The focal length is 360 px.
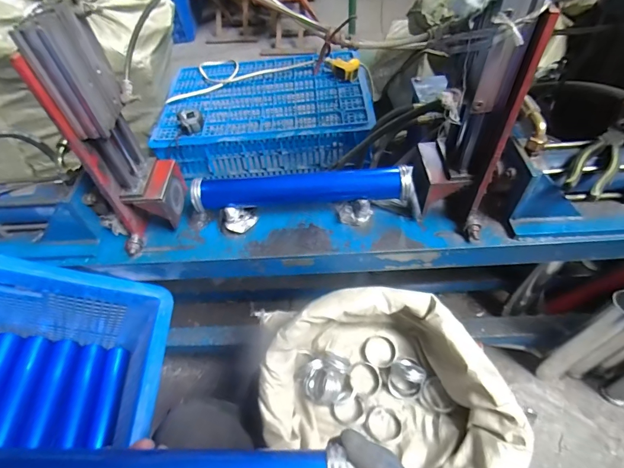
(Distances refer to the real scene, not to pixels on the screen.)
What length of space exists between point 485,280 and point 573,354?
0.234 meters

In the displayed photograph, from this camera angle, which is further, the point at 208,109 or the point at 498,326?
the point at 208,109

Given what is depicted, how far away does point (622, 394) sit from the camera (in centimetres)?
85.2

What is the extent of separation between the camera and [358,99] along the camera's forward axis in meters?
1.056

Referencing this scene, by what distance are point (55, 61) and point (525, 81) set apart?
518 millimetres

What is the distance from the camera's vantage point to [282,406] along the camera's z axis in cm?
57.5

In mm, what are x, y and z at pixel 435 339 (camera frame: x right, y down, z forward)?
(207, 178, 617)

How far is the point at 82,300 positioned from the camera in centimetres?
64.3

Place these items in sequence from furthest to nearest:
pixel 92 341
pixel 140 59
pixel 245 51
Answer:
pixel 245 51 → pixel 140 59 → pixel 92 341

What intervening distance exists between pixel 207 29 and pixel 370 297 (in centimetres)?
241.8

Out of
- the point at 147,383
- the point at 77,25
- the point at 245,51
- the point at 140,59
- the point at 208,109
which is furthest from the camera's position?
the point at 245,51

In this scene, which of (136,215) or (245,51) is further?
(245,51)

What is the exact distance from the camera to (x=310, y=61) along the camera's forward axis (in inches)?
47.26

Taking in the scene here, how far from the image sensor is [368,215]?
2.035 ft

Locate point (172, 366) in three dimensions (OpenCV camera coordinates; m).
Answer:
(-0.382, 0.362, 0.976)

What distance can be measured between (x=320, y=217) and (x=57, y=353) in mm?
631

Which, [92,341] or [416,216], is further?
[92,341]

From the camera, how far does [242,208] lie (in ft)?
2.063

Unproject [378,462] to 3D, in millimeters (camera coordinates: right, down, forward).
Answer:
(52, 181, 288)

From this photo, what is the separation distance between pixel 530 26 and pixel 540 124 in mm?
198

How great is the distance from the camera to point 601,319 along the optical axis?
71.2cm

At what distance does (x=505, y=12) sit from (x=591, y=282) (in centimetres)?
80.0

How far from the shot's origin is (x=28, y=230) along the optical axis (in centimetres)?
63.0
